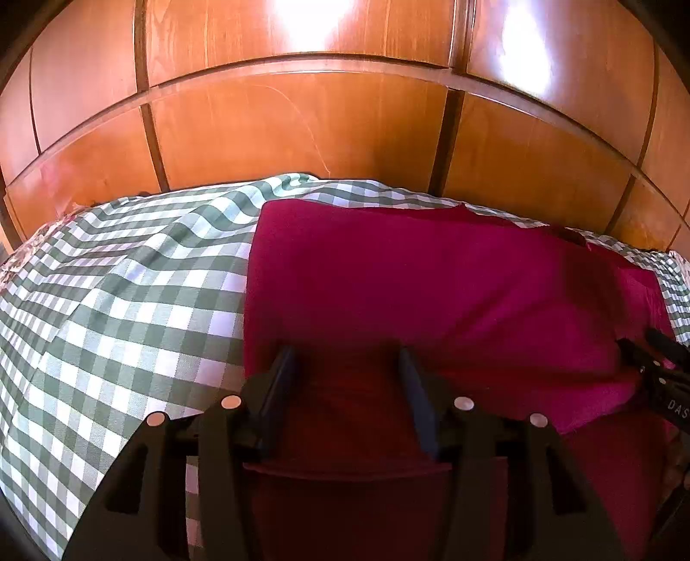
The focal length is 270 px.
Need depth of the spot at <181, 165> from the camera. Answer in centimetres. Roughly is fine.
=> 29 centimetres
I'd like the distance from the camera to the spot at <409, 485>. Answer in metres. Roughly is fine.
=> 0.08 metres
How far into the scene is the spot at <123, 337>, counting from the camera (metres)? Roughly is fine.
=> 0.12 metres
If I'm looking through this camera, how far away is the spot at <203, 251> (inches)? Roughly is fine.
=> 7 inches
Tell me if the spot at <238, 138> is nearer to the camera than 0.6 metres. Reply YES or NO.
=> YES
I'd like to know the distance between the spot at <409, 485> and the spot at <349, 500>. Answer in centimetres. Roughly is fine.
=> 2 centimetres
